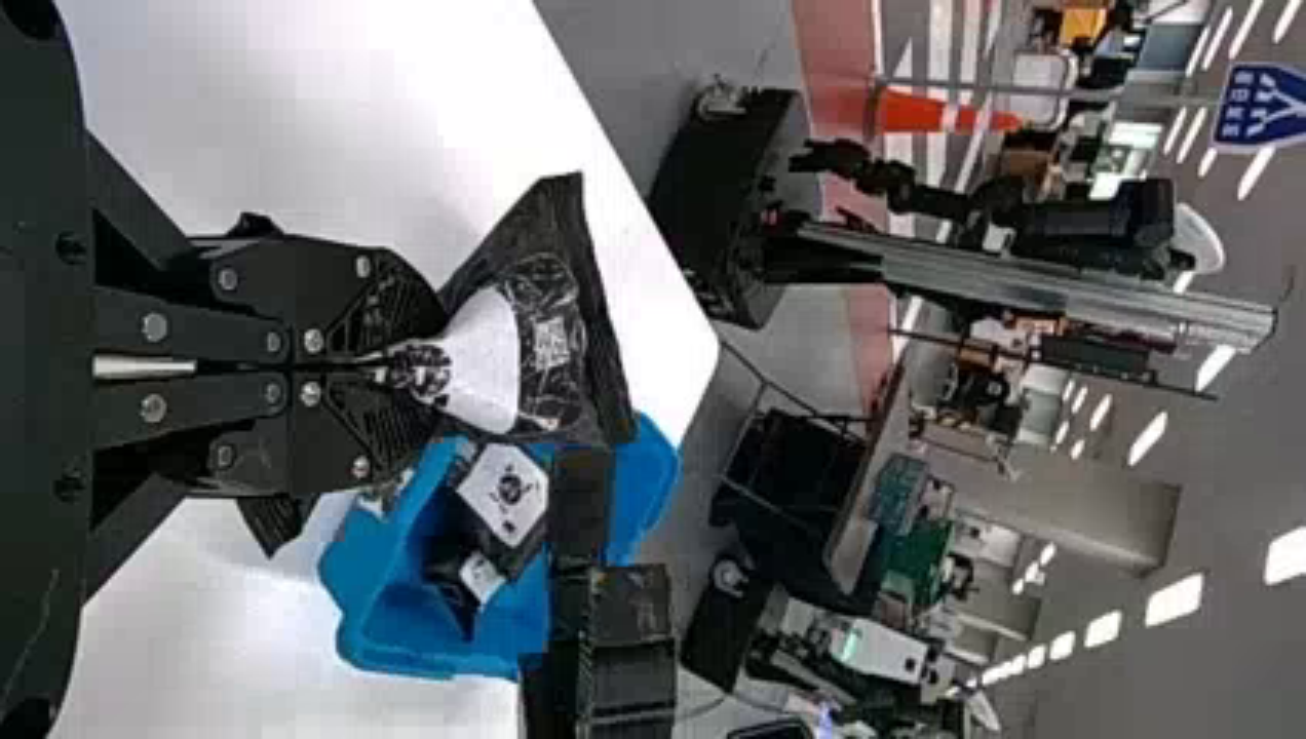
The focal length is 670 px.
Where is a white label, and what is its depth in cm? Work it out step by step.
Pixel: (506, 484)
Endpoints: (481, 517), (534, 465)
Size in the image = √((534 − 481)² + (517 − 465)²) = 74 px
Actual size ≈ 5.4 cm
Depth = focal length × actual size ÷ size in the image = 670 × 5.4 ÷ 74 = 48.9 cm
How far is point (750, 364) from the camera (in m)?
3.082
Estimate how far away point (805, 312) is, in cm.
374.9
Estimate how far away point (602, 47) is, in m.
1.652
